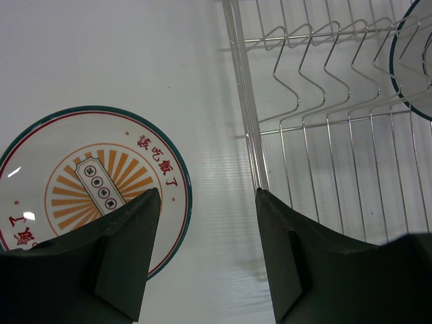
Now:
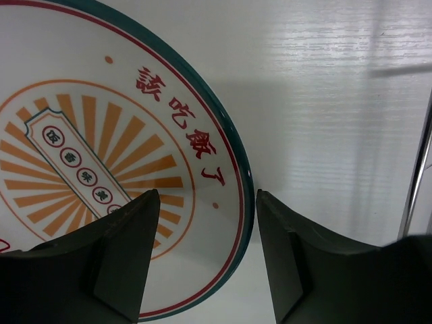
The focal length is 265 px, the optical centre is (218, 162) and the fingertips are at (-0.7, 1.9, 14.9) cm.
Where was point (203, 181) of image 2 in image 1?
[166, 187]
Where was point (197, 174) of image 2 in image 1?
[163, 184]
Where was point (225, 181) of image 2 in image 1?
[178, 184]
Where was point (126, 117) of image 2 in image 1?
[130, 159]
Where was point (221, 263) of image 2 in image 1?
[178, 233]
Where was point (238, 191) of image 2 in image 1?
[184, 189]
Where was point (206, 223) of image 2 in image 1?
[169, 210]
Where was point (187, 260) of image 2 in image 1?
[158, 238]
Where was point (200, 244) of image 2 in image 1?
[166, 225]
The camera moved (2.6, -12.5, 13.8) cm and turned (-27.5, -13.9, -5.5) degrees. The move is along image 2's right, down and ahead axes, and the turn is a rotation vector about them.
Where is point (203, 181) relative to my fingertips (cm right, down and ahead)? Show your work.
In image 1: (166, 187)
Lens distortion: small
With the camera's turn undone = (166, 187) rotated by (27.5, 13.9, 5.5) degrees = (235, 52)
Disparity in y = 52 - 181 = -129 px
Pixels from centre = 52 - 162 = -110 px
Depth = (focal length * move down - pixels from centre * move ahead) / disparity = (265 * (-12.5) - (-110) * 13.8) / (-129) = (-3312.5 - (-1518)) / (-129) = -1794.5 / (-129) = 13.9 cm
Right of the camera = (x - centre x) * depth / focal length = (203 - 218) * 13.9 / 265 = -0.8 cm
Down from the camera = (y - centre y) * depth / focal length = (181 - 162) * 13.9 / 265 = 1.0 cm
Offset = (right, down, depth) - fingertips = (-0.8, 1.0, 13.9) - (-0.7, 1.9, 14.9) = (-0.1, -0.9, -1.0) cm
Between the fingers? maybe
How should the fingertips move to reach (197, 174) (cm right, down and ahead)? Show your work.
In image 1: (163, 184)
Lens distortion: small
With the camera's turn undone = (163, 184) rotated by (27.5, 13.9, 5.5) degrees = (232, 49)
Disparity in y = 49 - 174 = -125 px
Pixels from centre = 49 - 162 = -113 px
Depth = (focal length * move down - pixels from centre * move ahead) / disparity = (265 * (-12.5) - (-113) * 13.8) / (-125) = (-3312.5 - (-1559.4)) / (-125) = -1753.1 / (-125) = 14.0 cm
Right of the camera = (x - centre x) * depth / focal length = (197 - 218) * 14.0 / 265 = -1.1 cm
Down from the camera = (y - centre y) * depth / focal length = (174 - 162) * 14.0 / 265 = 0.6 cm
Offset = (right, down, depth) - fingertips = (-1.1, 0.6, 14.0) - (-0.7, 1.9, 14.9) = (-0.4, -1.3, -0.9) cm
Between the fingers? maybe
